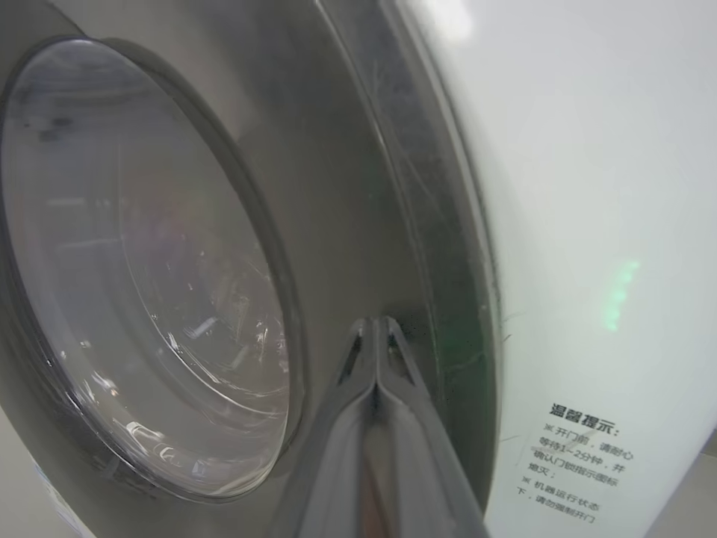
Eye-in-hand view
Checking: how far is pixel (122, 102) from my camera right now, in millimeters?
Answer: Looks like 187 mm.
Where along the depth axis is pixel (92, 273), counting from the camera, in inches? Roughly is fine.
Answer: Approximately 11 in.
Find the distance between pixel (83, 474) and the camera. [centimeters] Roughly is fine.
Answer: It's about 30 cm away.
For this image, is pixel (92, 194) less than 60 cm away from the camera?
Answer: yes
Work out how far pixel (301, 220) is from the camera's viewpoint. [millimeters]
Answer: It's 123 mm away.
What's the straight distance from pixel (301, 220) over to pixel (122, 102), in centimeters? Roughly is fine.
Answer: Estimated: 14 cm.
